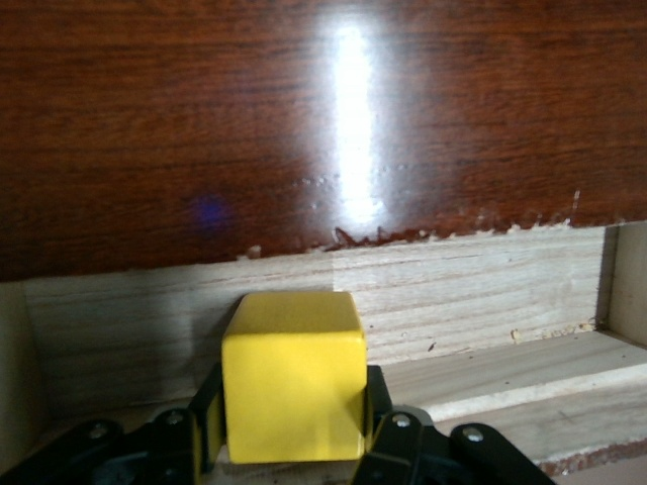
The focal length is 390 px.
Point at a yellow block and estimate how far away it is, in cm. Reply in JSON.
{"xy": [293, 346], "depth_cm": 13.1}
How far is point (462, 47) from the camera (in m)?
0.10
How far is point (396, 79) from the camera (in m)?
0.09
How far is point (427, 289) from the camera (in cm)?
20.1
